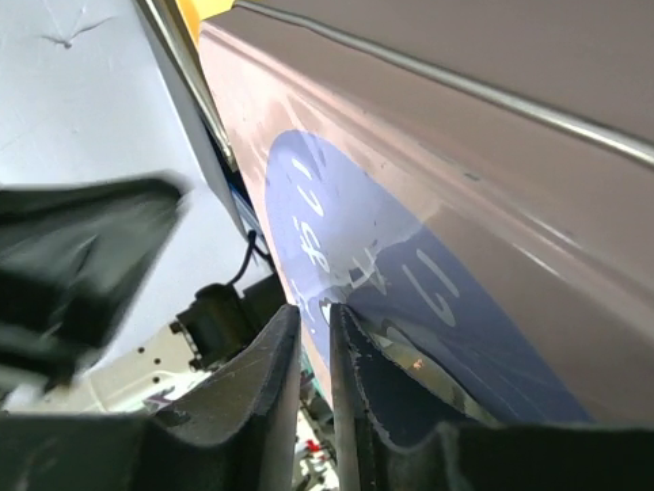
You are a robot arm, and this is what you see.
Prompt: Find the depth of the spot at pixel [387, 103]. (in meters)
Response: 0.081 m

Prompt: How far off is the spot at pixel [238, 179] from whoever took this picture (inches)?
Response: 24.6 in

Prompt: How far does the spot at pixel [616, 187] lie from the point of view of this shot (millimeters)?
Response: 58 mm

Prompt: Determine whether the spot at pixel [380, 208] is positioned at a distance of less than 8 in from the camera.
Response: yep

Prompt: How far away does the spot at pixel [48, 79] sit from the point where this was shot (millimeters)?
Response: 704 mm

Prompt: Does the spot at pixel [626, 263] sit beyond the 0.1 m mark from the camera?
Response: nope

